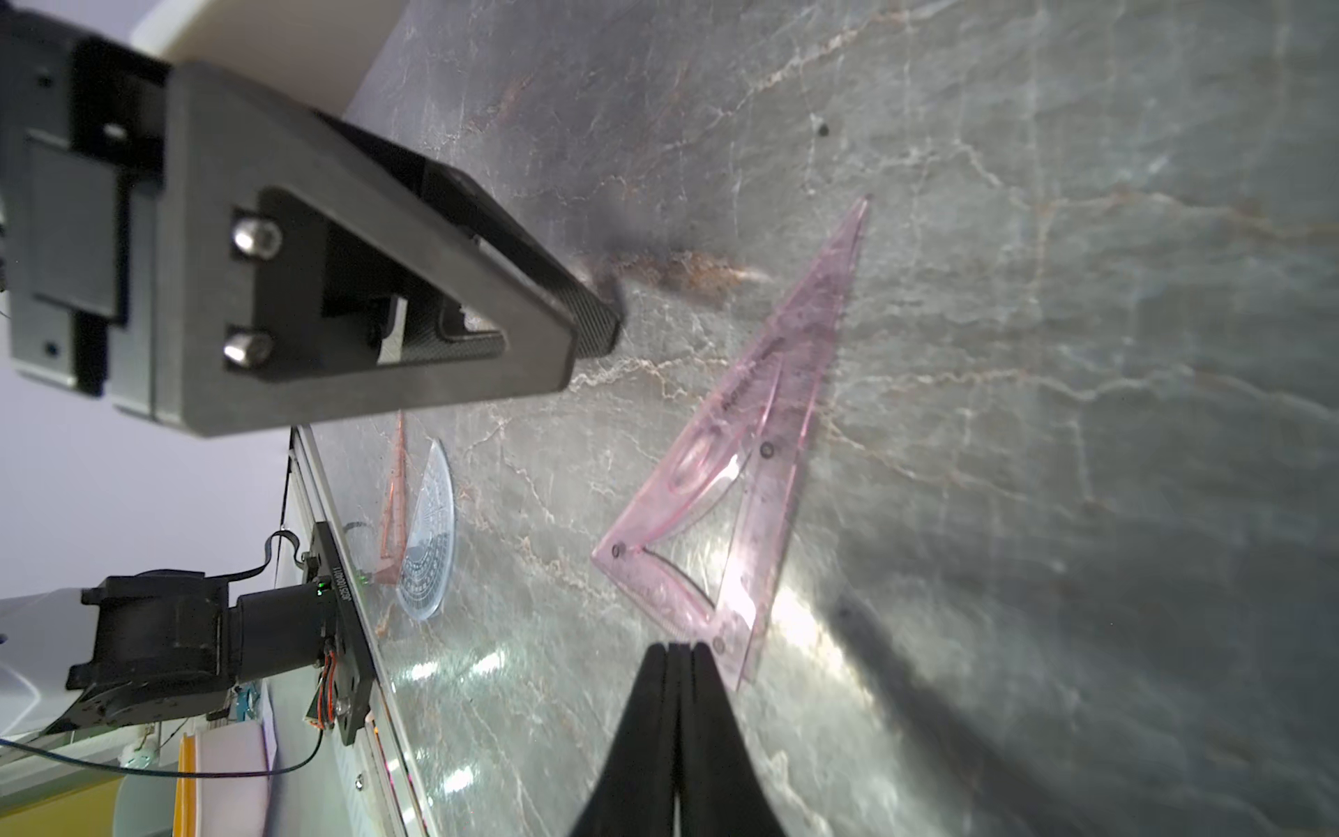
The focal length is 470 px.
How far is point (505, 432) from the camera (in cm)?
22.0
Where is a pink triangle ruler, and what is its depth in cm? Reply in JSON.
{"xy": [738, 450], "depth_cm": 12.9}
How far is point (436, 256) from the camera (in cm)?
9.8
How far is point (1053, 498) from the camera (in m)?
0.08
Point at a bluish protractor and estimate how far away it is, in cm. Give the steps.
Pixel: (431, 552)
Edge pixels: (413, 619), (450, 469)
Size in the image = √((450 − 413)² + (619 − 469)²) = 154 px
Physical size ≈ 9.5 cm
Depth = focal length × physical size / size in the image = 470 × 9.5 / 154 = 29.0 cm
